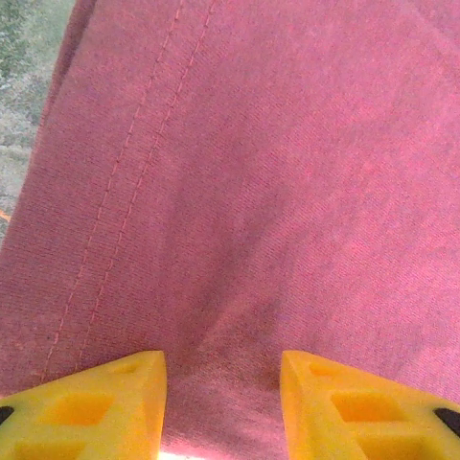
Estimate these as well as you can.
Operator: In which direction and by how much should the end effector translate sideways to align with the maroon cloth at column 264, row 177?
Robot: Something like 0.010 m to the right.
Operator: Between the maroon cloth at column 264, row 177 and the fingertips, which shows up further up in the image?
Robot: In the image, the maroon cloth at column 264, row 177 appears further up.
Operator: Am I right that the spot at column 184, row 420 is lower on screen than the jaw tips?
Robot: Yes.
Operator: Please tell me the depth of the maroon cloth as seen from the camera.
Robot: Its depth is about 0.093 m.
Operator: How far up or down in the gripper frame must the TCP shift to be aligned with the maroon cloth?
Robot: It's 0.043 m up.
